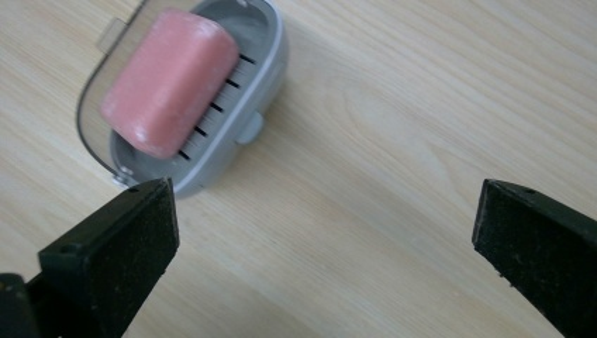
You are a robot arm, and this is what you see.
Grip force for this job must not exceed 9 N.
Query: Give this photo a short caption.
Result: Soap in its dish, gripper open nearby
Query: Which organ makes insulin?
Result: The pancreas makes insulin.
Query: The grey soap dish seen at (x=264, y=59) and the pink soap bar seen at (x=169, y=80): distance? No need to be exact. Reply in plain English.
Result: distance from the grey soap dish seen at (x=264, y=59) to the pink soap bar seen at (x=169, y=80) is roughly 51 mm
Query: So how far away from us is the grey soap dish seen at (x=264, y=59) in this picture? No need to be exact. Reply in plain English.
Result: The scene depth at the grey soap dish seen at (x=264, y=59) is 166 mm.
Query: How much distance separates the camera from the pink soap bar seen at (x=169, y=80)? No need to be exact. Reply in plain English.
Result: The pink soap bar seen at (x=169, y=80) is at a depth of 161 mm.
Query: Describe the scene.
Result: A pink bar of soap sits in an open grey soap dish with a see-through lid. The dish rests on a light, wood-look surface. Two dark gripper fingers reach in from the lower left and right, with nothing between them.
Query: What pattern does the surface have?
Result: Pale wood grain
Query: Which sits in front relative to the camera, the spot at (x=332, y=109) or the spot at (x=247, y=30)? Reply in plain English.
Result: From the camera's viewpoint, the closer of the spot at (x=332, y=109) and the spot at (x=247, y=30) is the spot at (x=247, y=30).
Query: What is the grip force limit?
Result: The grip force limit is 9 N.
